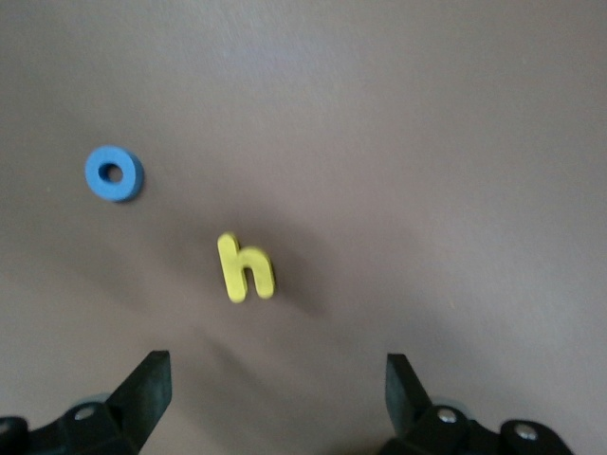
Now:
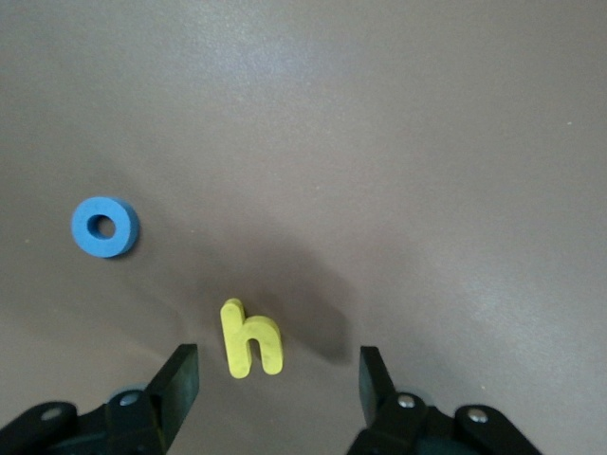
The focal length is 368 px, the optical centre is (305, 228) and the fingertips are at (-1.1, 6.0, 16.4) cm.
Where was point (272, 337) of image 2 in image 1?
[263, 263]
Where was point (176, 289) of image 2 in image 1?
[177, 228]
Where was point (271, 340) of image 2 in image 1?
[263, 266]
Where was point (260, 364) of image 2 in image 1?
[254, 289]
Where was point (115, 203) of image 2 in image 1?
[121, 152]
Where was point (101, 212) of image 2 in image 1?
[110, 160]
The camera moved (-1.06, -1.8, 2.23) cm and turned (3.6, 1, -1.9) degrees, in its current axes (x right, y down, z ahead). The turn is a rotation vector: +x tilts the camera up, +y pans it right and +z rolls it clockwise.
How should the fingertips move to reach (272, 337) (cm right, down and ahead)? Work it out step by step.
Same point in image 1: (263, 263)
Lens distortion: small
With the camera's turn undone = (263, 263) rotated by (-3.6, -1, 1.9) degrees = (255, 285)
Parallax in y = 285 - 337 = -52 px
Pixels from centre = 285 - 228 = 57 px
Depth = (focal length * move down - pixels from centre * move ahead) / parallax = (368 * (-1.8) - 57 * 2.23) / (-52) = (-662.4 - 127.11) / (-52) = -789.51 / (-52) = 15.2 cm
Right of the camera = (x - centre x) * depth / focal length = (272 - 305) * 15.2 / 368 = -1.4 cm
Down from the camera = (y - centre y) * depth / focal length = (337 - 228) * 15.2 / 368 = 4.5 cm
Offset = (right, down, depth) - fingertips = (-1.4, 4.5, 15.2) - (-1.1, 6.0, 16.4) = (-0.3, -1.5, -1.2) cm
Between the fingers? maybe
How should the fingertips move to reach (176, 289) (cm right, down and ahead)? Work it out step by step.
Same point in image 1: (177, 228)
Lens distortion: small
With the camera's turn undone = (177, 228) rotated by (-3.6, -1, 1.9) degrees = (169, 247)
Parallax in y = 247 - 289 = -42 px
Pixels from centre = 247 - 228 = 19 px
Depth = (focal length * move down - pixels from centre * move ahead) / parallax = (368 * (-1.8) - 19 * 2.23) / (-42) = (-662.4 - 42.37) / (-42) = -704.77 / (-42) = 16.8 cm
Right of the camera = (x - centre x) * depth / focal length = (176 - 305) * 16.8 / 368 = -5.9 cm
Down from the camera = (y - centre y) * depth / focal length = (289 - 228) * 16.8 / 368 = 2.8 cm
Offset = (right, down, depth) - fingertips = (-5.9, 2.8, 16.8) - (-1.1, 6.0, 16.4) = (-4.8, -3.2, 0.4) cm
Between the fingers? no
